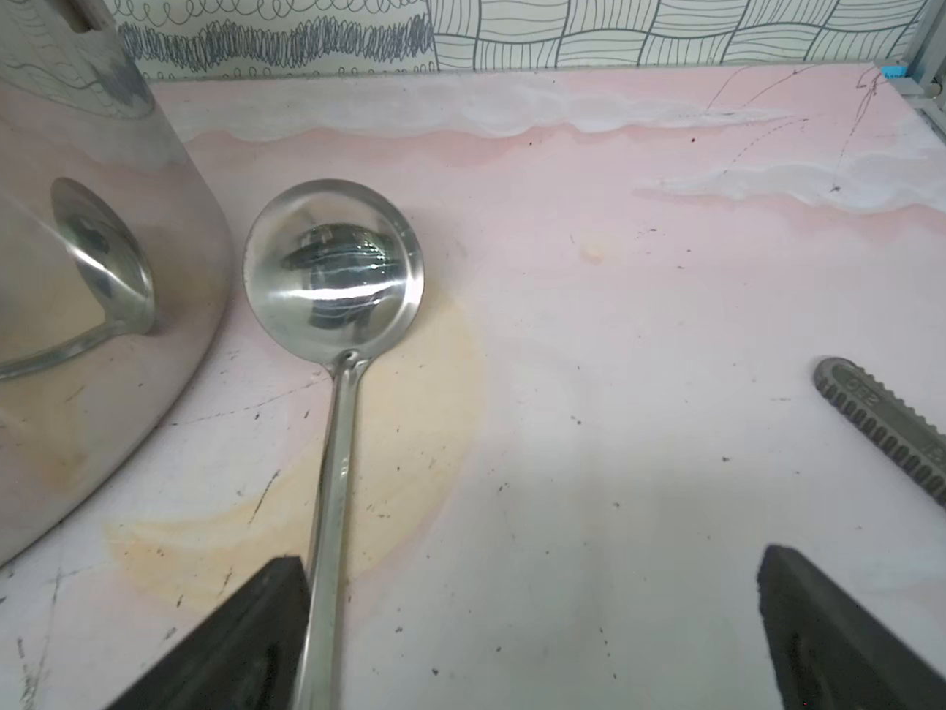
Identify whether the spoon @ column 331, row 265 is left or right of the gripper in the image. -> Left.
i need the depth for the spoon @ column 331, row 265 -> 196 mm.
